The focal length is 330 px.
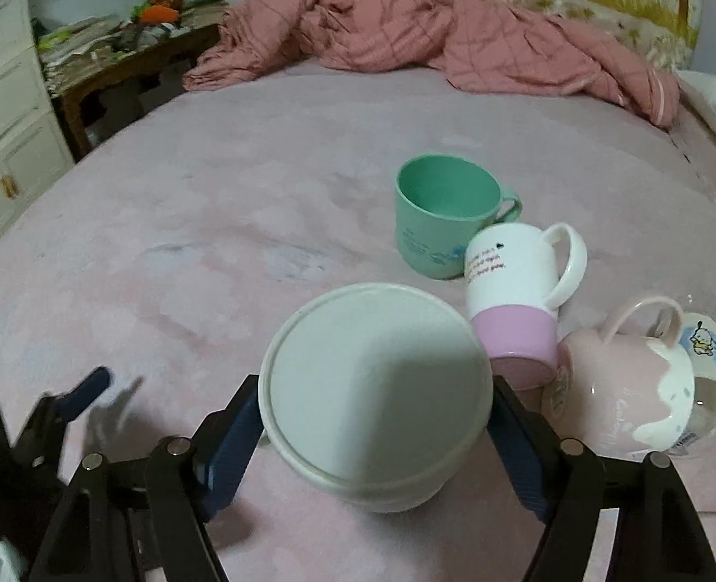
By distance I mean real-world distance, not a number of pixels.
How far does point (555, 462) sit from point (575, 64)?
1004 millimetres

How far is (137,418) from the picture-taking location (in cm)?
21.2

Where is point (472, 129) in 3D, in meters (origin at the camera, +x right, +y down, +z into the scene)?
(0.194, -0.278, 0.500)

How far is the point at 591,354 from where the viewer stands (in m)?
0.160

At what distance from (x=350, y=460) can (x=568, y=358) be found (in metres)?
0.166

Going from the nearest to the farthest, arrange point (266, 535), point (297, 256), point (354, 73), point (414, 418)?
point (414, 418) → point (266, 535) → point (297, 256) → point (354, 73)

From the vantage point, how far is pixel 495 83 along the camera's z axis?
0.648 metres

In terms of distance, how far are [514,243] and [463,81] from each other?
670mm

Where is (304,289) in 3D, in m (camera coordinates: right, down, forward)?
(-0.048, -0.002, 0.298)

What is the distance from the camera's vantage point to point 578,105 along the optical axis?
0.604 m

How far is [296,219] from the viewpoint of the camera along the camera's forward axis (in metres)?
0.362

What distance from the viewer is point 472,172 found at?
28.6cm

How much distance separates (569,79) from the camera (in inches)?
24.49

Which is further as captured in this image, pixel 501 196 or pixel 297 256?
pixel 297 256

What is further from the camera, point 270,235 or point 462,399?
point 270,235

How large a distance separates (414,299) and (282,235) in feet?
0.854

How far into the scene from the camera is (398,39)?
0.697 m

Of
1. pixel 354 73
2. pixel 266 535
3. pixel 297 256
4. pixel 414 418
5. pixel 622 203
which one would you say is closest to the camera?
pixel 414 418

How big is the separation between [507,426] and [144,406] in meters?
0.260

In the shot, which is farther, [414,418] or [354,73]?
[354,73]

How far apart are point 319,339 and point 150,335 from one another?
24.3 centimetres

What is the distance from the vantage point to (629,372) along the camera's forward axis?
14.5cm

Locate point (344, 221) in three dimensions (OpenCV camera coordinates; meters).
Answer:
(-0.015, -0.075, 0.356)
